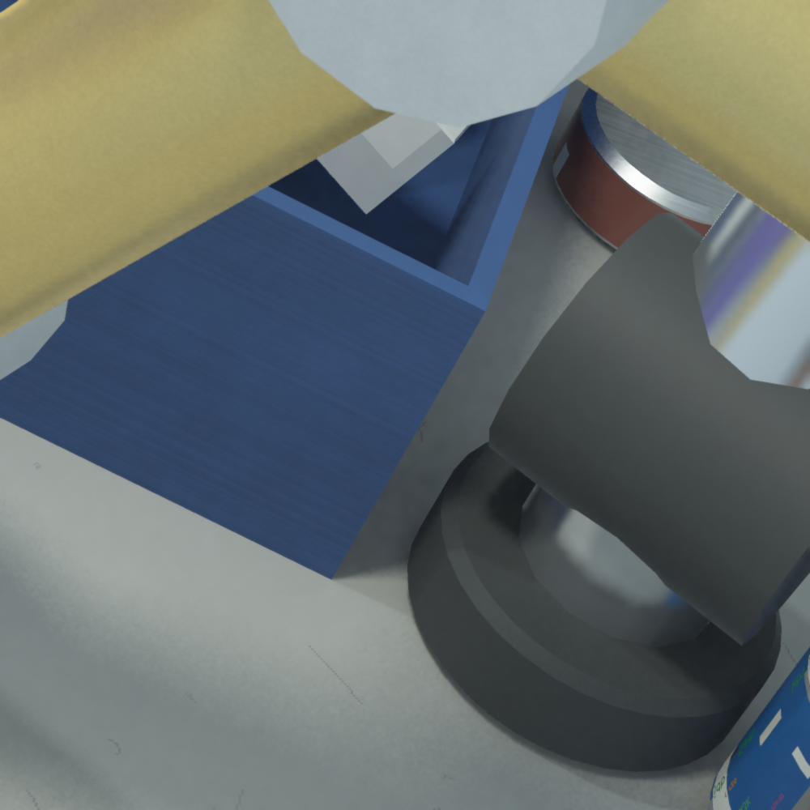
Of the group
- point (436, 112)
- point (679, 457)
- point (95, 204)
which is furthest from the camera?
point (679, 457)

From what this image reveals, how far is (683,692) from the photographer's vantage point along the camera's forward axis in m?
0.949

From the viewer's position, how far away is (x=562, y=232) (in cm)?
115.8

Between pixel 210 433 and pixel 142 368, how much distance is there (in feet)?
0.097

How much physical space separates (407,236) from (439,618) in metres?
0.198

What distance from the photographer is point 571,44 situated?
578mm

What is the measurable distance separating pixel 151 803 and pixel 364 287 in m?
0.161

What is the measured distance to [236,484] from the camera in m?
0.960

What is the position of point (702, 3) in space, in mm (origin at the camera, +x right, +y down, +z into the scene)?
(59, -79, 610)

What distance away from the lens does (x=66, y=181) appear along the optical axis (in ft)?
2.224

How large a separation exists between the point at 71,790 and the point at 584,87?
0.463 meters

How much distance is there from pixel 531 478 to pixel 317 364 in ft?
0.250

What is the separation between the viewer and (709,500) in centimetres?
89.9

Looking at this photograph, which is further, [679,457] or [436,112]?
[679,457]

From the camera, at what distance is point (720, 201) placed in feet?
3.772

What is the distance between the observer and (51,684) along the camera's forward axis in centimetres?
89.6

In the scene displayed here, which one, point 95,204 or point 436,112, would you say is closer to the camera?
point 436,112

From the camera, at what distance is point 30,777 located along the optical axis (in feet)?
2.848

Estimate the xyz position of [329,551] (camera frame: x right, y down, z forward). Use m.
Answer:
(-0.024, 0.046, 0.967)

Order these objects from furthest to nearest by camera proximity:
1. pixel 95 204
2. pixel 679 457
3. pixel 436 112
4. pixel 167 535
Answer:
pixel 167 535, pixel 679 457, pixel 95 204, pixel 436 112

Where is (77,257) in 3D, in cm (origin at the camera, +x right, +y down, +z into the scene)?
(-7.4, -3.3, 69.8)

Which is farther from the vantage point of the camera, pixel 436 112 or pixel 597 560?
pixel 597 560

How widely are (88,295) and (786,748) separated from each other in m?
0.249
